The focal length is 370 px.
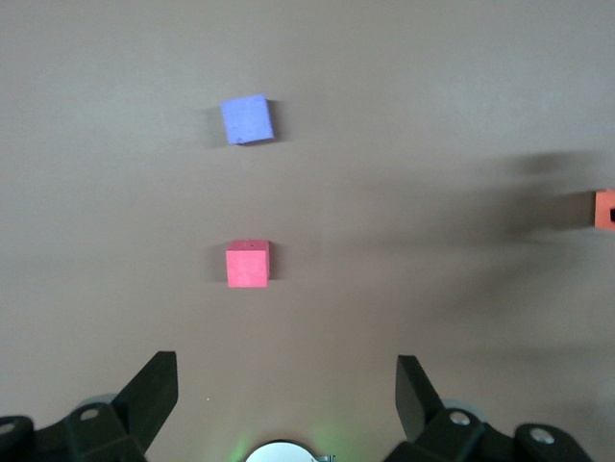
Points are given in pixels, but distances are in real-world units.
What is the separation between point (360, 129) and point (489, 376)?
51.6 centimetres

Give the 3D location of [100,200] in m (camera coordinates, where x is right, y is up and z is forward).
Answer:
(-0.338, 0.055, 0.595)

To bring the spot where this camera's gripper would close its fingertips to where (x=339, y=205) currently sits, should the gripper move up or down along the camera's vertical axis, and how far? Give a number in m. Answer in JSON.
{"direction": "up", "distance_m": 0.111}

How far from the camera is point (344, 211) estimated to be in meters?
0.61

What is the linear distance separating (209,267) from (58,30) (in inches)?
16.22

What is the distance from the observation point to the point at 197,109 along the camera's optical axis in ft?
1.86

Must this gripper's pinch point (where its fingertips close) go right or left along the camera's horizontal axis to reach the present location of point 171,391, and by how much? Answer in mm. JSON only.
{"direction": "left", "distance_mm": 45}

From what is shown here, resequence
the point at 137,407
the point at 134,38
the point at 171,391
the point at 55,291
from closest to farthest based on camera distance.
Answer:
1. the point at 137,407
2. the point at 171,391
3. the point at 134,38
4. the point at 55,291

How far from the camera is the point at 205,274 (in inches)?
24.84

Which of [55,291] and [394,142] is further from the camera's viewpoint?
[55,291]

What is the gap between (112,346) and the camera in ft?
2.15

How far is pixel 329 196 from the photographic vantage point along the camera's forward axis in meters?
0.61

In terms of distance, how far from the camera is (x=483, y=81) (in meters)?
0.57

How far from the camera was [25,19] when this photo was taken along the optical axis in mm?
532

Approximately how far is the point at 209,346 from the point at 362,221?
0.35 m

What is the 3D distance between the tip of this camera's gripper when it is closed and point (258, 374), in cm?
55.7

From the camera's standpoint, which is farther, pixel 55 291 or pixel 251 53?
pixel 55 291

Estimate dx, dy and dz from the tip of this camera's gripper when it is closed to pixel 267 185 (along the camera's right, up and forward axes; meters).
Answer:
(-0.059, 0.142, 0.435)

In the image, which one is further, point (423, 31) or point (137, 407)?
point (423, 31)

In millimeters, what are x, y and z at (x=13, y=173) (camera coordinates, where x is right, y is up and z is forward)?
(-467, 97, 581)

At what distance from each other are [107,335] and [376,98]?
23.86 inches

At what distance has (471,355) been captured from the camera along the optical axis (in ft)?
2.25

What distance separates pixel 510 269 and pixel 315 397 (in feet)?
1.38

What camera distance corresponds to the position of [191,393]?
685mm

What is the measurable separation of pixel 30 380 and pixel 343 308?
22.82 inches

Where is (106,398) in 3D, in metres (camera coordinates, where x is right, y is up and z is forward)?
(-0.376, -0.301, 0.679)

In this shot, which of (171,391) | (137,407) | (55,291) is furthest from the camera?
(55,291)
